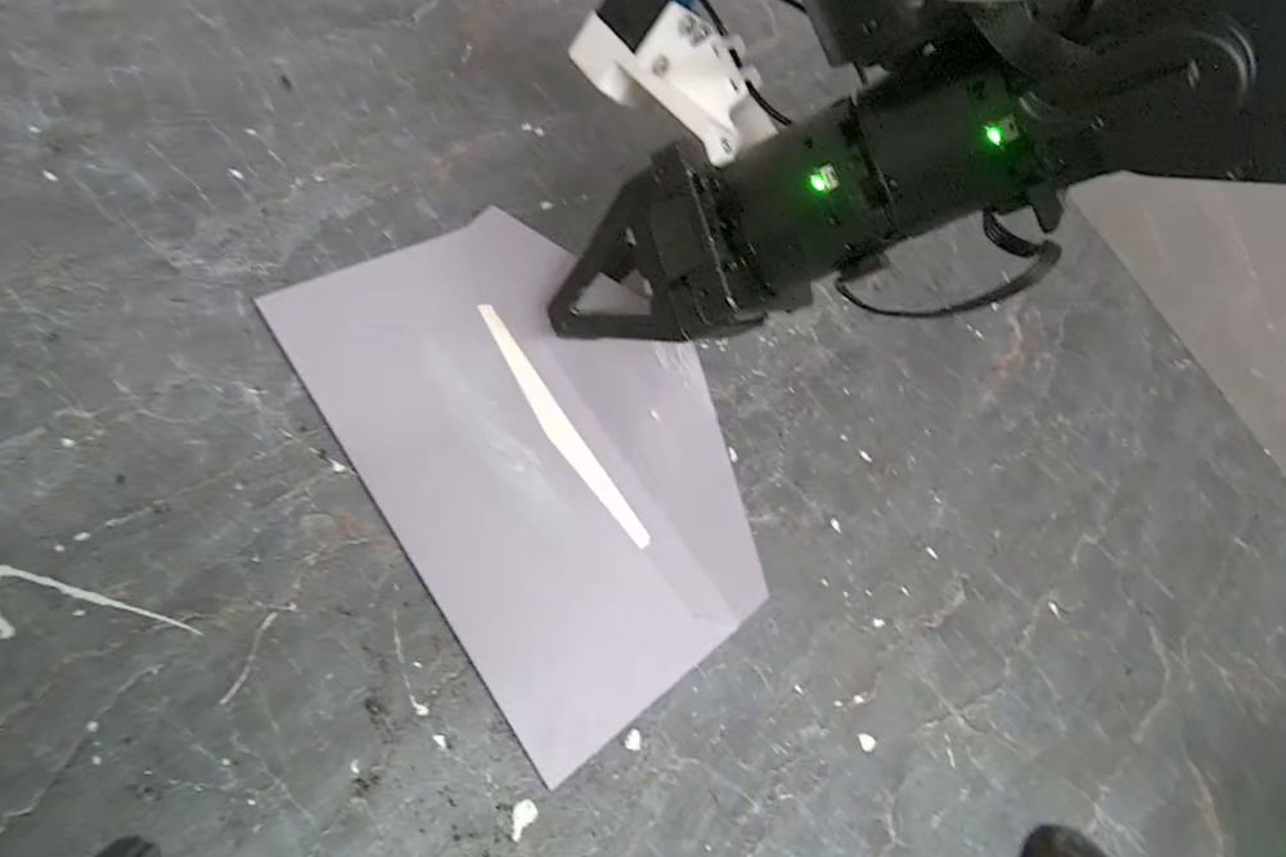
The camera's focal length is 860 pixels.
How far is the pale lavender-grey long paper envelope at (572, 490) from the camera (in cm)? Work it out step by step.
True size ≈ 21.9 cm
Endpoints: (423, 243), (683, 674)
Size in pixels = sqrt((683 - 423)^2 + (674 - 243)^2) = 503 px
Distance from the camera = focal length * true size / size in pixels = 860 * 21.9 / 503 = 37.4 cm
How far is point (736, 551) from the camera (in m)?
0.397
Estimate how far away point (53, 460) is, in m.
0.303
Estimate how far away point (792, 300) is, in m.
0.356
